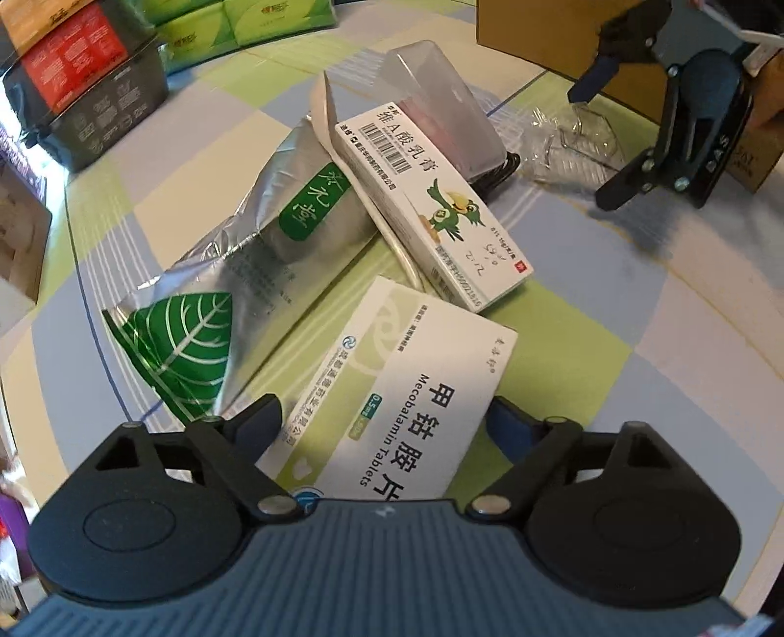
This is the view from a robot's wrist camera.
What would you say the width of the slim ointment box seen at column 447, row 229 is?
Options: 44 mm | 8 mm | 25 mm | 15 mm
44 mm
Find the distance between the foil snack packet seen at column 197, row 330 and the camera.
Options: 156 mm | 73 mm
156 mm
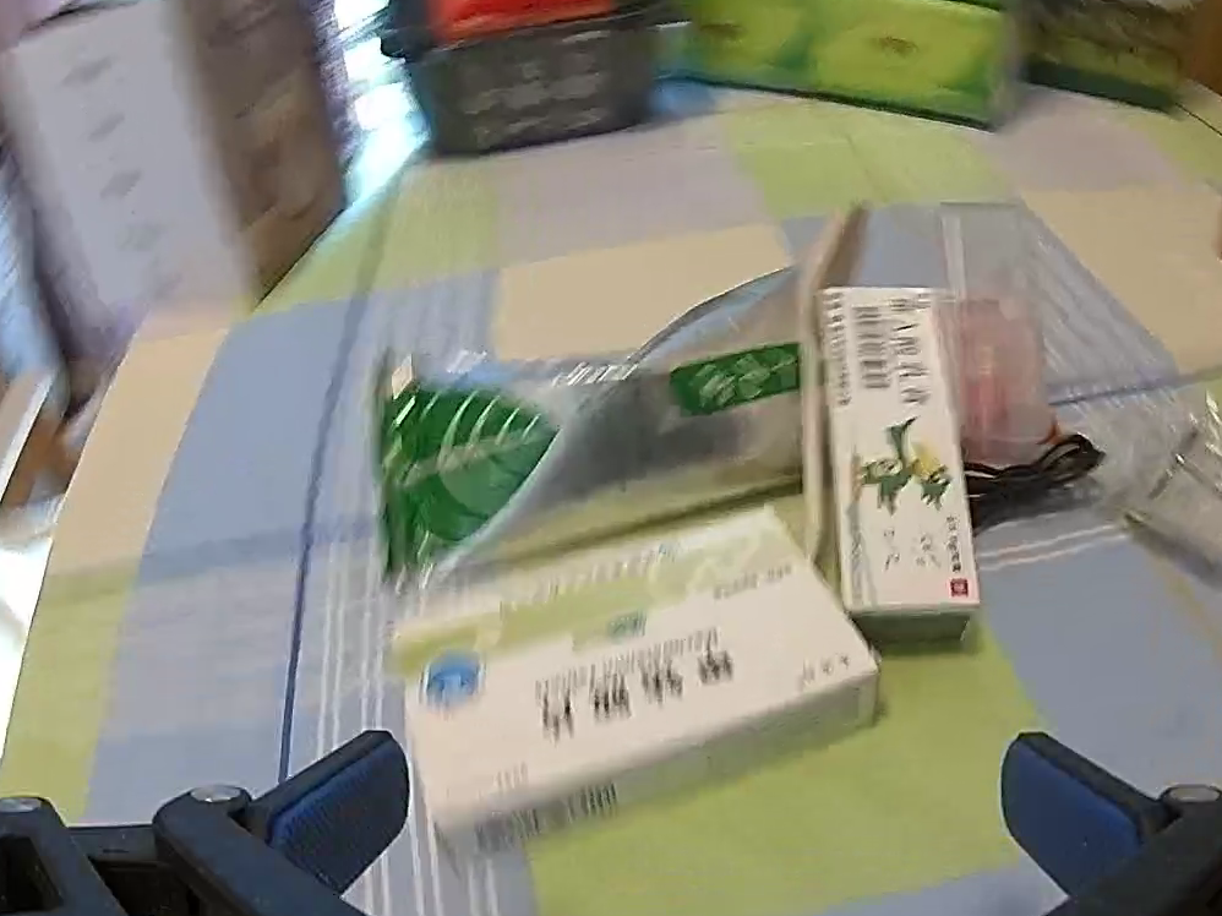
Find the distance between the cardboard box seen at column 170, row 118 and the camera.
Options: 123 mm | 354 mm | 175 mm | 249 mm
354 mm
